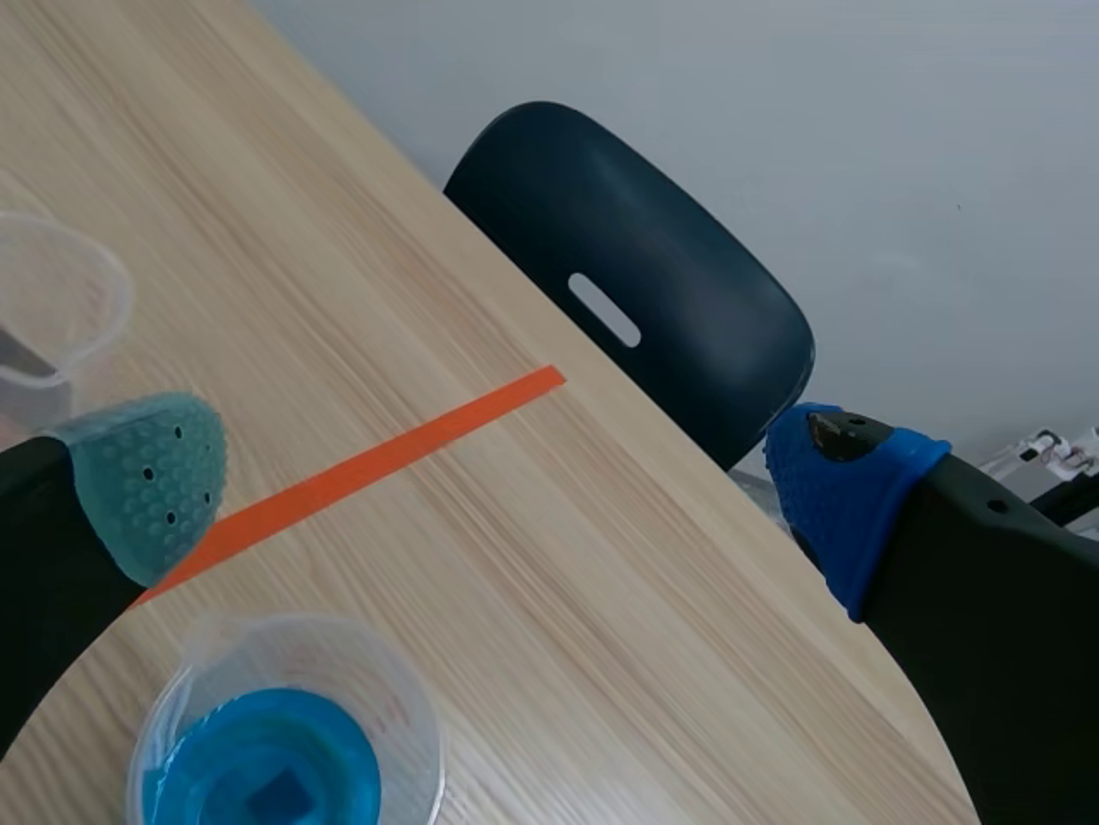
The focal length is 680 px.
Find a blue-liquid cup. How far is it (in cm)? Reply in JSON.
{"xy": [292, 721], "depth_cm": 25.7}
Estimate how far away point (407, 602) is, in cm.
34.4
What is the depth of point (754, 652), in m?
0.432
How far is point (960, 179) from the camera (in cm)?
108.3
